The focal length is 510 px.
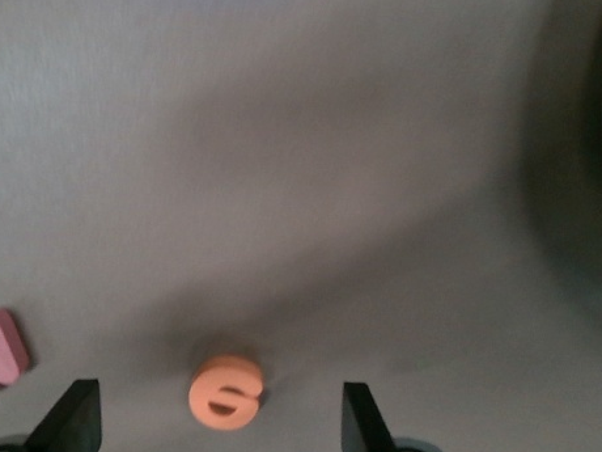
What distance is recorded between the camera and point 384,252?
17.7 cm

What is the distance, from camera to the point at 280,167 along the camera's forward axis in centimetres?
16.7

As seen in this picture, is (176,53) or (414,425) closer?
(176,53)

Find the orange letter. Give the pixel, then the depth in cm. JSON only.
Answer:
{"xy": [227, 393], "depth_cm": 18.1}

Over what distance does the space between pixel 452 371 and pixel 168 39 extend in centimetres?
15.2

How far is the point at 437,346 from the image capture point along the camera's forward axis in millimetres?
188

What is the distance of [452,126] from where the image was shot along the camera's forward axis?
0.547 feet

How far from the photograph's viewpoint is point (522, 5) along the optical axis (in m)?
0.158

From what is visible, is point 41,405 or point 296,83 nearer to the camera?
point 296,83

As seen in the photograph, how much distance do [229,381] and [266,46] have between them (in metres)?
0.115

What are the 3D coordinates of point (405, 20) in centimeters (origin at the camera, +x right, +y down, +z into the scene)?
(3.2, -6.3, 15.8)

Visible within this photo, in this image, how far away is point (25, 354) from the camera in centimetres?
17.5

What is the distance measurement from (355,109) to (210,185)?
0.174 ft

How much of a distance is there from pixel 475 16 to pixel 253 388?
0.143 m

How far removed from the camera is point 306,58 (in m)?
0.158

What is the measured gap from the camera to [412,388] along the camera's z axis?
192mm

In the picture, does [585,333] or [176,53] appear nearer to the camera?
[176,53]

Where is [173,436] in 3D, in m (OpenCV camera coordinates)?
(-0.049, 0.080, 0.190)
